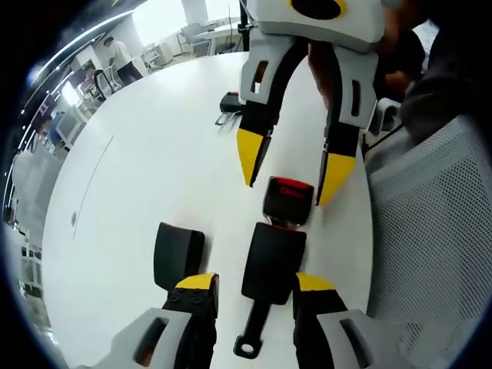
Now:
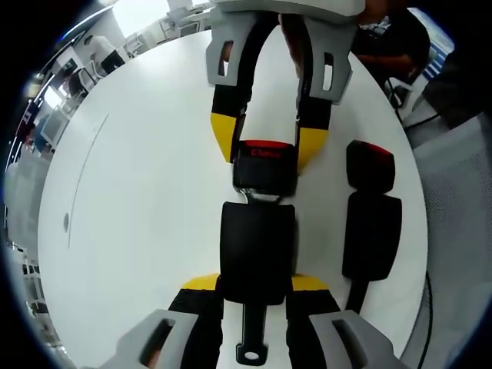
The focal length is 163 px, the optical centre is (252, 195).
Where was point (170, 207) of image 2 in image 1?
[141, 218]
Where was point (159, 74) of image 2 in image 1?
[153, 107]
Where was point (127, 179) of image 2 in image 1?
[119, 194]
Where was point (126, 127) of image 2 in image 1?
[124, 153]
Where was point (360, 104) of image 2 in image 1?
[309, 135]
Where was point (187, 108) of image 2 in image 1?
[163, 146]
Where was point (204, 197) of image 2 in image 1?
[160, 214]
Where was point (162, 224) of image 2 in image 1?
[135, 229]
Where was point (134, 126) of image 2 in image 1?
[129, 154]
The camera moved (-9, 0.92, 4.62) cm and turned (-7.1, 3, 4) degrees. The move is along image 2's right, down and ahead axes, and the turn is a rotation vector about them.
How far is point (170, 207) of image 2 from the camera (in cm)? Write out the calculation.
Match in image 1: (141, 218)
Lens distortion: too large to triangulate
Depth by eye ≈ 14.3 cm
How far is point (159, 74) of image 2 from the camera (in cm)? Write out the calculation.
Match in image 1: (153, 107)
Lens distortion: too large to triangulate
Depth by eye ≈ 22.2 cm
